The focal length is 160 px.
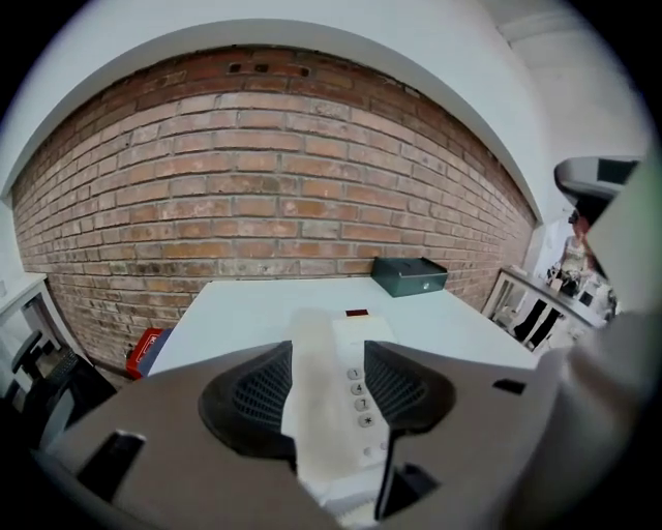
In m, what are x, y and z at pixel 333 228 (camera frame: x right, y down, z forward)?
(0.008, -0.111, 0.464)

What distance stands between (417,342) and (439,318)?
5.22 inches

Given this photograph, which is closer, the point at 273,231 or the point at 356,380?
the point at 356,380

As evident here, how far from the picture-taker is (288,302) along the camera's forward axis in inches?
14.91

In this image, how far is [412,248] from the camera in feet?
1.906

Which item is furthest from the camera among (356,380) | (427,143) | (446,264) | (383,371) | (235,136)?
(446,264)

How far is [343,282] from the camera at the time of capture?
20.13 inches

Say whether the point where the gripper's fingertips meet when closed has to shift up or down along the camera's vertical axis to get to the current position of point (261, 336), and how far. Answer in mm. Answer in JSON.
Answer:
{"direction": "down", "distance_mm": 83}

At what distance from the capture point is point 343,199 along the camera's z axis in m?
0.438

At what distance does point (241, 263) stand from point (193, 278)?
0.565 feet

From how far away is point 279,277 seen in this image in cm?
47.4

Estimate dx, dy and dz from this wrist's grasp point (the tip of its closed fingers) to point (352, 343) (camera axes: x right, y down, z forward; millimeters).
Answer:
(22, 57, 96)

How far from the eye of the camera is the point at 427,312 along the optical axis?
0.381 meters

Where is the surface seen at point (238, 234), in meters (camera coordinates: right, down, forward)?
(-0.257, -0.085, 0.393)

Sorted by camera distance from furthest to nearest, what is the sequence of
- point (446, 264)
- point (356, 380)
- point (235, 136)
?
point (446, 264)
point (235, 136)
point (356, 380)

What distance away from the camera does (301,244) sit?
0.455 m

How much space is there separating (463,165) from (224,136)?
908mm

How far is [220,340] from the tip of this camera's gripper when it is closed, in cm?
26.4

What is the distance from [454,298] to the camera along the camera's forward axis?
455 mm

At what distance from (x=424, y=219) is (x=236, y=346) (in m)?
0.699

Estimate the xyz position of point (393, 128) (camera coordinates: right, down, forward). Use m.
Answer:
(0.201, -0.438, 0.387)

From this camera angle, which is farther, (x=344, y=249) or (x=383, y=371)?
(x=344, y=249)

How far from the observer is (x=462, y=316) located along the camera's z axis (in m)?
0.365

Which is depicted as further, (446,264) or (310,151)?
(446,264)

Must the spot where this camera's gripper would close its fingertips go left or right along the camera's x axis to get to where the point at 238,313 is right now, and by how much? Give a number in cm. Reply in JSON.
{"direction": "left", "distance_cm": 21.7}

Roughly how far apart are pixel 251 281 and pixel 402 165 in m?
0.618

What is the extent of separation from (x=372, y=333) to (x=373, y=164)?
0.463m
